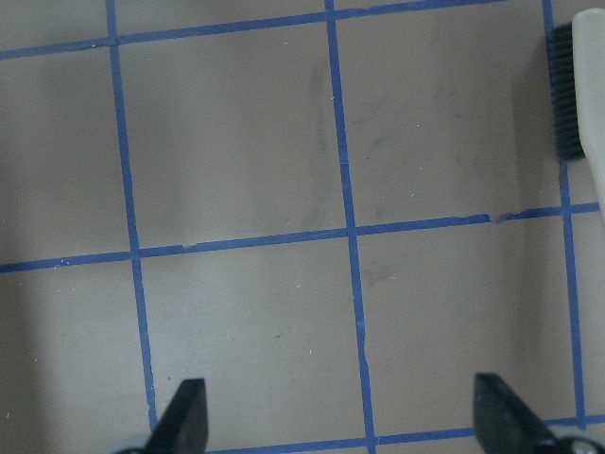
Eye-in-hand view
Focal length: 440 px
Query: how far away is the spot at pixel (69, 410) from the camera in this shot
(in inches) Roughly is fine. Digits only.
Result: 20
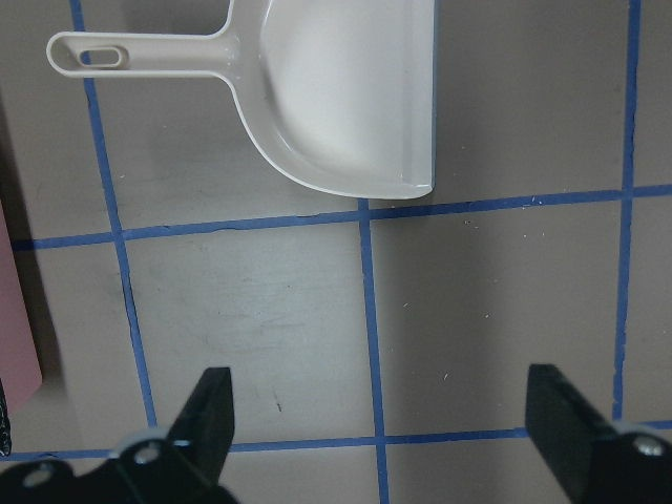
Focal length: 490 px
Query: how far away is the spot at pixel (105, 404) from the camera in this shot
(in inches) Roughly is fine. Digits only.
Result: 20
